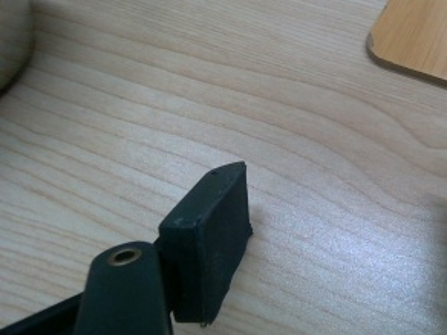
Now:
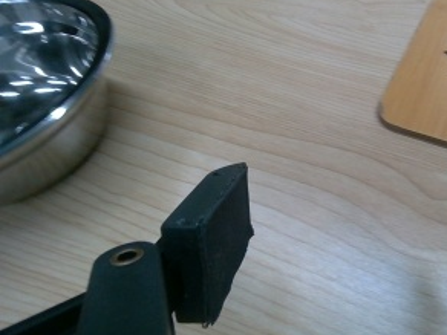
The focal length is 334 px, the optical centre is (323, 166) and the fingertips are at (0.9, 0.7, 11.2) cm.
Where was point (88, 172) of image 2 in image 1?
[6, 106]
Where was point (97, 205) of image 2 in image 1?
[15, 147]
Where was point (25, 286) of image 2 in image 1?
out of view
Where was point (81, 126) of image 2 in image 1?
out of view
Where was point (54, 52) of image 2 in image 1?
out of view
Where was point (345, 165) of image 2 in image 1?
[324, 106]
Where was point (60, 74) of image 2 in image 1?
out of view
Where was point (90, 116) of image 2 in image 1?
[8, 40]
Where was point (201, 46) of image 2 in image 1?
out of view
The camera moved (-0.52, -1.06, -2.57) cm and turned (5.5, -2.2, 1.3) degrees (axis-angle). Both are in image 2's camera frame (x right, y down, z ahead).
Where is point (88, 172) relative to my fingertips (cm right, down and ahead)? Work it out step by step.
Same point in image 1: (6, 106)
Lens distortion: small
Corrected for the turn = (6, 106) rotated by (-5.5, 2.2, -1.3) degrees = (32, 147)
Shift in x = 32 - 88 = -56 px
Pixels from centre = 32 - 323 = -291 px
Depth = (focal length × move right - pixels from centre × move ahead) / shift = (334 × (-0.52) - (-291) × (-2.57)) / (-56) = (-173.68 - 747.87) / (-56) = -921.55 / (-56) = 16.5 cm
Right of the camera ≈ -11.8 cm
Down from the camera ≈ 0.3 cm
Offset = (right, down, depth) - fingertips = (-11.8, 0.3, 16.5) - (0.9, 0.7, 11.2) = (-12.7, -0.4, 5.3) cm
Would the fingertips close on that exact spot? no
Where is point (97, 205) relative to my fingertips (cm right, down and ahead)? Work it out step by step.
Same point in image 1: (15, 147)
Lens distortion: small
Corrected for the turn = (15, 147) rotated by (-5.5, 2.2, -1.3) degrees = (38, 186)
Shift in x = 38 - 97 = -59 px
Pixels from centre = 38 - 323 = -285 px
Depth = (focal length × move right - pixels from centre × move ahead) / shift = (334 × (-0.52) - (-285) × (-2.57)) / (-59) = (-173.68 - 732.45) / (-59) = -906.13 / (-59) = 15.4 cm
Right of the camera ≈ -10.6 cm
Down from the camera ≈ 1.8 cm
Offset = (right, down, depth) - fingertips = (-10.6, 1.8, 15.4) - (0.9, 0.7, 11.2) = (-11.5, 1.1, 4.2) cm
Would the fingertips close on that exact spot? no
